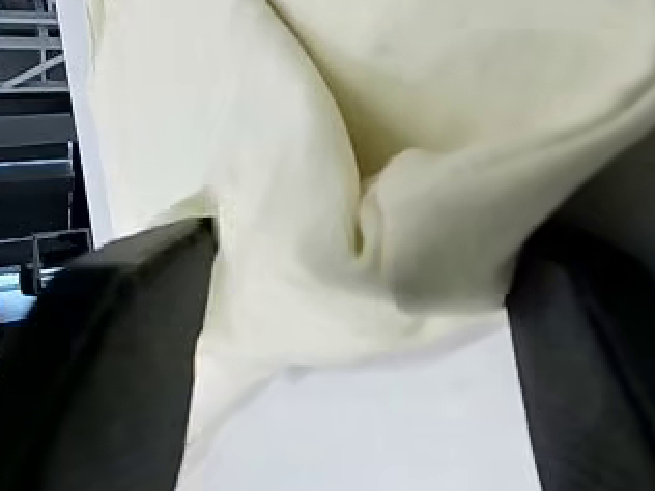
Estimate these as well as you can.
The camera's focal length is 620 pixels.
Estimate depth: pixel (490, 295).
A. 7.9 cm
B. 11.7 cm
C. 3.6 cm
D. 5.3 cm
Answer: A.
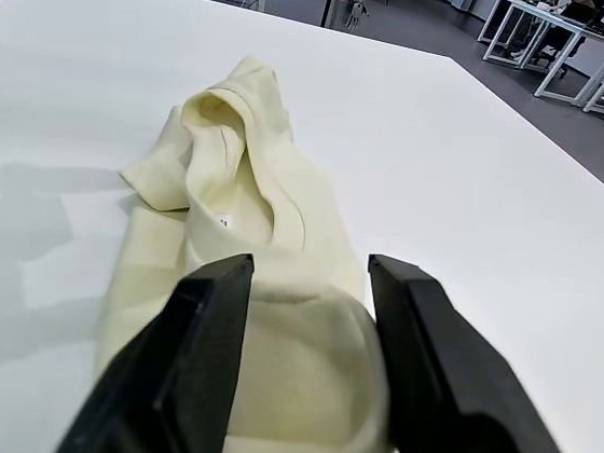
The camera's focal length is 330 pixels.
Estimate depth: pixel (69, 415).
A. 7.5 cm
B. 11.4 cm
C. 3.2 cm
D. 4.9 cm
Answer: B.
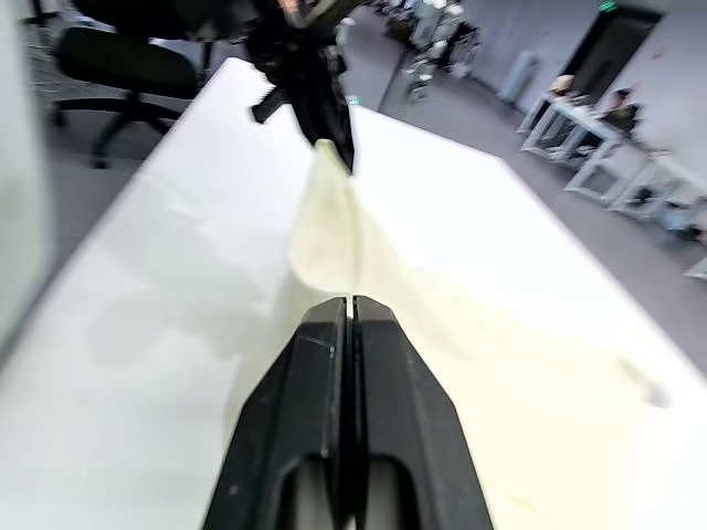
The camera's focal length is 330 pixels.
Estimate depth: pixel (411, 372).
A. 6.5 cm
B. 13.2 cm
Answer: A.
